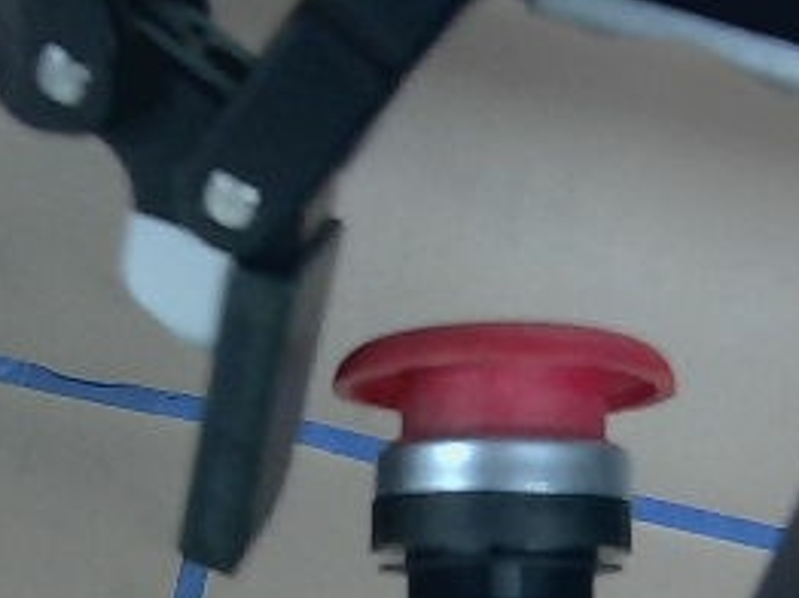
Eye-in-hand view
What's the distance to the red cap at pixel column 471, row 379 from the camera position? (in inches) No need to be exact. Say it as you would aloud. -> Six inches.
